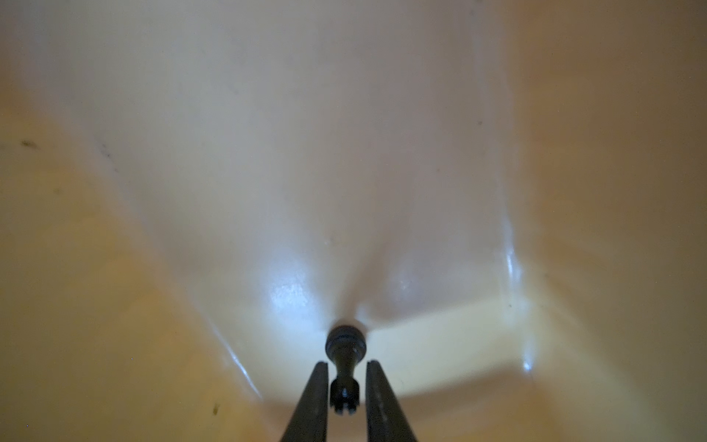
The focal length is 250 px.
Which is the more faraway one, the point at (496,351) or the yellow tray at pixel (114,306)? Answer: the point at (496,351)
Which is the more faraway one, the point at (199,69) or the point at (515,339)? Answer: the point at (515,339)
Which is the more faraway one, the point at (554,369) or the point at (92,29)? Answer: the point at (554,369)
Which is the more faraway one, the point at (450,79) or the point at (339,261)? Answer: the point at (339,261)
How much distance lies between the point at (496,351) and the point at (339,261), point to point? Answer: 8.4 centimeters
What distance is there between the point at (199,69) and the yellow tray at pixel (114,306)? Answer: 7.8 centimeters
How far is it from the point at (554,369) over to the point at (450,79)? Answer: 11.4 centimeters
